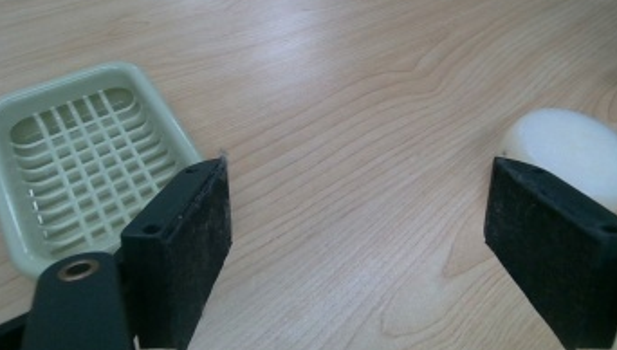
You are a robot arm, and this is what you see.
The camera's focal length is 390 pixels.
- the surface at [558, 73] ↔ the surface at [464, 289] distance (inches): 8
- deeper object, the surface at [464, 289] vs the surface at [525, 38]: surface at [525, 38]
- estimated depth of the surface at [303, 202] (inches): 8
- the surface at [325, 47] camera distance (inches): 12
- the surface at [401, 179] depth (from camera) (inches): 9
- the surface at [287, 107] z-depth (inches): 10
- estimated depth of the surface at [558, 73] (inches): 11
